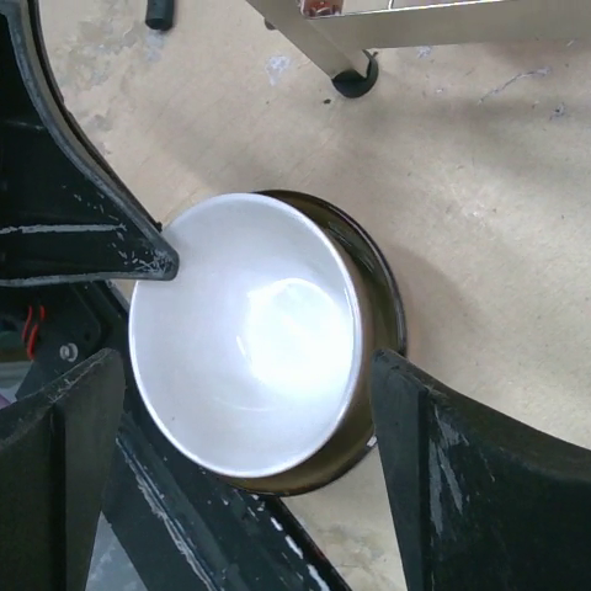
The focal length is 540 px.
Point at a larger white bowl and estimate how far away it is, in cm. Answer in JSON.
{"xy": [246, 347], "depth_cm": 26.8}
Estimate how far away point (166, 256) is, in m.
0.235
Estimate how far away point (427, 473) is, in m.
0.102
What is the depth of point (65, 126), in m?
0.195
